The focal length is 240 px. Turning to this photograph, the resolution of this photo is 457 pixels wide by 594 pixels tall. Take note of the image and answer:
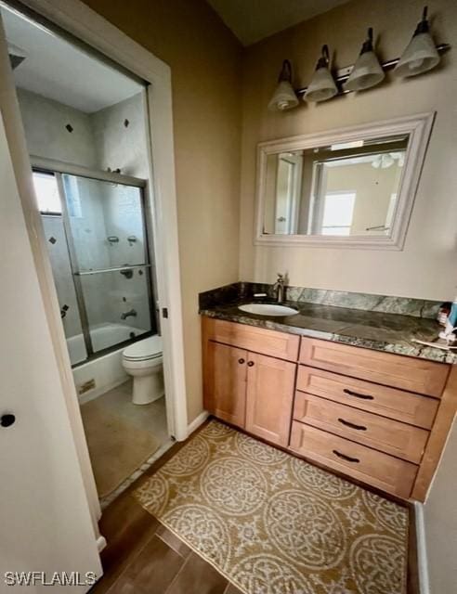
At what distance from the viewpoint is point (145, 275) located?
8.93ft

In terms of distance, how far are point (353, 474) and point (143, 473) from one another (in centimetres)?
121

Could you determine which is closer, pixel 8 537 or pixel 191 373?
pixel 8 537

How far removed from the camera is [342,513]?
124 centimetres

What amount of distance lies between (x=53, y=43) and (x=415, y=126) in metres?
2.24

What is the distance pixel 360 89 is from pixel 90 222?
8.58ft

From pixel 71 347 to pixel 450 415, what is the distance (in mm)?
2768

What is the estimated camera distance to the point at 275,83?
63.1 inches

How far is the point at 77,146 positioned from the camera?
2451 millimetres

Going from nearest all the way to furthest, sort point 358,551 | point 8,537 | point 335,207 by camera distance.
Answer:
point 8,537 < point 358,551 < point 335,207

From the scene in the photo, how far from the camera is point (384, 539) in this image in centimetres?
113

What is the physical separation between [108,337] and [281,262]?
200cm

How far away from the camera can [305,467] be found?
58.4 inches

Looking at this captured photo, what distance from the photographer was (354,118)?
1.43 metres

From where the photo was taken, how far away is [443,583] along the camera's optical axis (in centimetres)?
80

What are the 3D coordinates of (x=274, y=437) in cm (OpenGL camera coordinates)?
(30, -91, -157)

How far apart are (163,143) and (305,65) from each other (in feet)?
3.50

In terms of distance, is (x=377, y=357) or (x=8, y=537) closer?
(x=8, y=537)

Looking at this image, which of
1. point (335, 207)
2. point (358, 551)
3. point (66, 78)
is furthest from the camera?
point (66, 78)

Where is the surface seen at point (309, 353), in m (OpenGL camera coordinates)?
(0.44, -0.31, -1.32)

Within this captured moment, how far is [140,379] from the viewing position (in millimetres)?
2008

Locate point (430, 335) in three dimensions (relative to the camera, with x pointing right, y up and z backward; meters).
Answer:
(0.99, -0.19, -1.19)

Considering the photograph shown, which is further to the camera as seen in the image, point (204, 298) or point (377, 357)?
point (204, 298)
